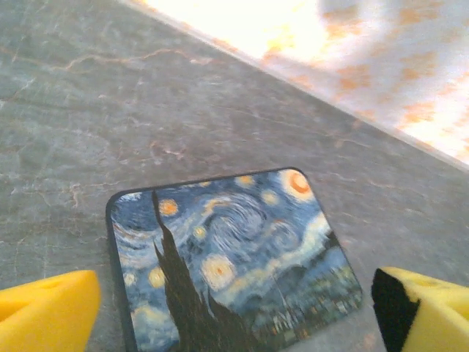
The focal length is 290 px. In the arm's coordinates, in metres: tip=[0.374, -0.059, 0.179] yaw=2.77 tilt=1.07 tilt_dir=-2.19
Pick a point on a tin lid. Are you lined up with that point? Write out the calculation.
Tin lid: pixel (227, 257)
Where the gripper would land if lowered vertically: (170, 317)
Gap right in the picture ≈ 0.035 m
Gap up in the picture ≈ 0.039 m
Picture right, in the arm's axes = (cos(yaw), sin(yaw)) = (cos(2.77), sin(2.77)) = (-0.932, 0.363)
Picture up, in the arm's axes = (-sin(yaw), cos(yaw)) = (-0.363, -0.932)
Move = gap right · picture right + gap up · picture up = 0.035 · (-0.932, 0.363) + 0.039 · (-0.363, -0.932) = (-0.047, -0.024) m
Goal = tip + move = (0.374, -0.059) + (-0.047, -0.024) = (0.327, -0.083) m
Length of the move = √((-0.047)² + (-0.024)²) = 0.053 m
Lined up (within 0.02 m)? 0.053 ≥ 0.02, so no
